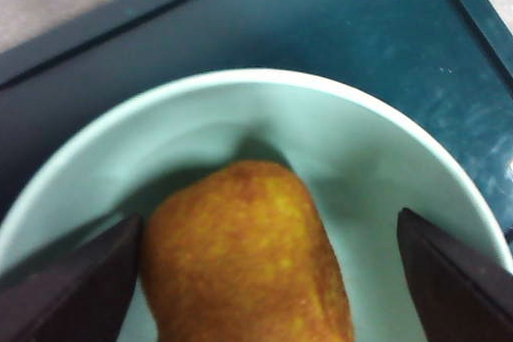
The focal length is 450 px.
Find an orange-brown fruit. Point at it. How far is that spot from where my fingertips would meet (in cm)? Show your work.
Where the fingertips would meet: pixel (276, 224), depth ≈ 12.3 cm
Orange-brown fruit: pixel (245, 259), depth ≈ 10.5 cm
Forward = object depth − fingertip depth = 10.5 − 12.3 = -1.8 cm
Right of the fingertips ≈ -0.7 cm
Down from the fingertips ≈ 0.4 cm
Total distance = √(forward² + right² + down²) = √((-1.8)² + (-0.7)² + 0.4²) = 2.0 cm
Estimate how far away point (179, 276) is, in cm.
10.6
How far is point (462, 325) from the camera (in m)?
0.09
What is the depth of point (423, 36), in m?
0.19
